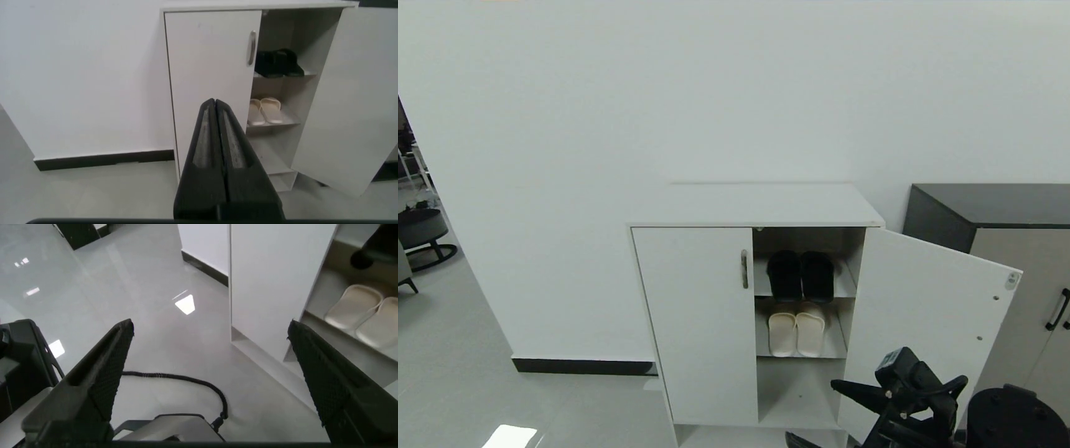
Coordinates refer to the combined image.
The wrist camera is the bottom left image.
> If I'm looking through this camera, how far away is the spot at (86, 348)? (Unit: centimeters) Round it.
110 centimeters
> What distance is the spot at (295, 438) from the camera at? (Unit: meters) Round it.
0.72 meters
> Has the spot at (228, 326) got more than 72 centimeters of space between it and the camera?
yep
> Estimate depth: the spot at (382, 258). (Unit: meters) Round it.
0.33 meters
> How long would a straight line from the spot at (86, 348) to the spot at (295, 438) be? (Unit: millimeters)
1068 millimeters
